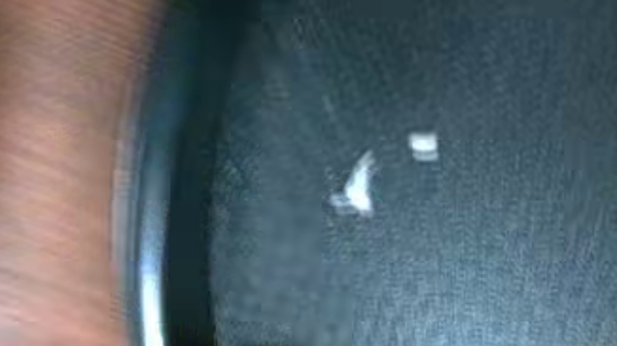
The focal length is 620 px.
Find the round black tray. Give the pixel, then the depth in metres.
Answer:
(156, 276), 0.128 metres

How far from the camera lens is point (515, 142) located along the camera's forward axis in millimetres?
132

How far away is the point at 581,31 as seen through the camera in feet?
0.410

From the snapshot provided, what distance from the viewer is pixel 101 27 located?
12.5 cm

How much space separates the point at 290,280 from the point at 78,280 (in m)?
0.049

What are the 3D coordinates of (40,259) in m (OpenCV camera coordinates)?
(-0.061, 0.020, 0.140)

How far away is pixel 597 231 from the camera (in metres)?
0.138

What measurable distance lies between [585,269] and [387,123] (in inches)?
2.36

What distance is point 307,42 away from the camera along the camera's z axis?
12.4cm

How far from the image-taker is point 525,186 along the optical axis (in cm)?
13.4

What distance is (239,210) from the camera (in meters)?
0.134

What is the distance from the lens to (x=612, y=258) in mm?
140

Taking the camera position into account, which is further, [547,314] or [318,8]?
[547,314]

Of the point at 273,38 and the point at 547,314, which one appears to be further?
the point at 547,314

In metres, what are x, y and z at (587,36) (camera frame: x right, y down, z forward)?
(0.056, -0.027, 0.125)

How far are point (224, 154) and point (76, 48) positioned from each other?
0.117 ft
